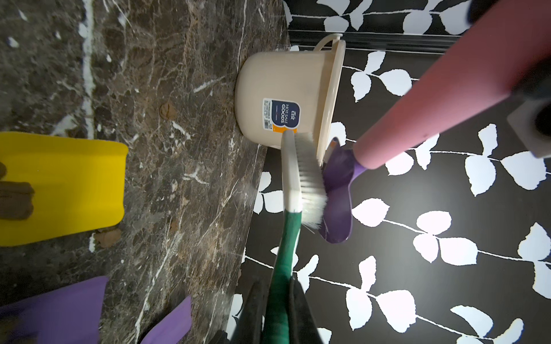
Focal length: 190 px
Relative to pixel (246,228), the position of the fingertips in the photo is lower.
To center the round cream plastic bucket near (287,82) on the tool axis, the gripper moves 0.022m right and 0.075m up.
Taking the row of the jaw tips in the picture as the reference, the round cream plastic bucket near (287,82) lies above it.
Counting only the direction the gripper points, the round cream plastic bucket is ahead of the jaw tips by 0.282m.
